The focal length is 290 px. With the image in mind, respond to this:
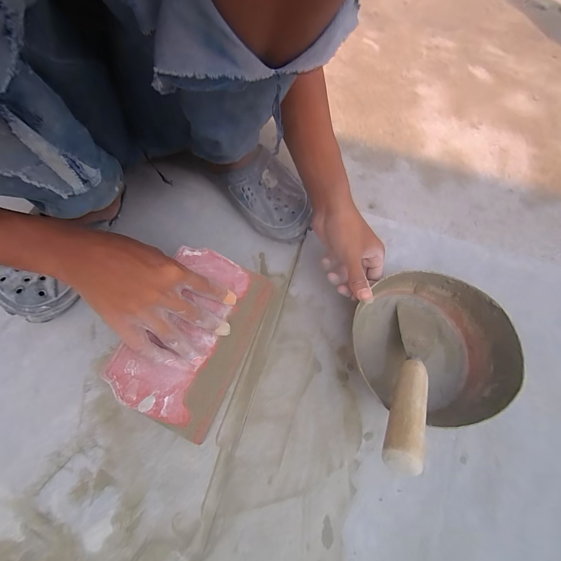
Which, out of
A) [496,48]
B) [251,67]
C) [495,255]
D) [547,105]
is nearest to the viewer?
[251,67]

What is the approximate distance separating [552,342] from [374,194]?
34.8cm

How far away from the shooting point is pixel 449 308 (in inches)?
15.91

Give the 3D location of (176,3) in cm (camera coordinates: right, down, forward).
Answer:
(-5.9, -15.7, 16.2)

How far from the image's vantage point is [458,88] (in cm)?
66.1

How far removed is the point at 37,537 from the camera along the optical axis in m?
0.298

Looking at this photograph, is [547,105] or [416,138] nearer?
[416,138]

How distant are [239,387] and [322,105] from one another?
1.233 feet

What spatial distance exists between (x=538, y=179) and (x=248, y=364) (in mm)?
640

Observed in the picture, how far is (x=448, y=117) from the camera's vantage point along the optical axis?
0.611 m

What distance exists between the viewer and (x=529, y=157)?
0.576 metres

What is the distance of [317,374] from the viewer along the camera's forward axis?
0.378 m

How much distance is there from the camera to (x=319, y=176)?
0.355 m

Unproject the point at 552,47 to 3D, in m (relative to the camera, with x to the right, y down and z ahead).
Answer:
(0.753, -0.645, 0.791)

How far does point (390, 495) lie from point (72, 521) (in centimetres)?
35.2

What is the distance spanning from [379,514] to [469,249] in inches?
15.89

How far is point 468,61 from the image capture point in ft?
2.321

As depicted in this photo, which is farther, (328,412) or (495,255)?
(495,255)

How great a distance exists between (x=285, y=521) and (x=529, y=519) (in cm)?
28.5

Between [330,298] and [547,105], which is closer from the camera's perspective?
[330,298]

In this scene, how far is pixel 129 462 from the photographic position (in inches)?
13.01

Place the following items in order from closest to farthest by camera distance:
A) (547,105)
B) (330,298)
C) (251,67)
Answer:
(251,67)
(330,298)
(547,105)

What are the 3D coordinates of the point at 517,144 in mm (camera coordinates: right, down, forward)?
(489, -280, 588)
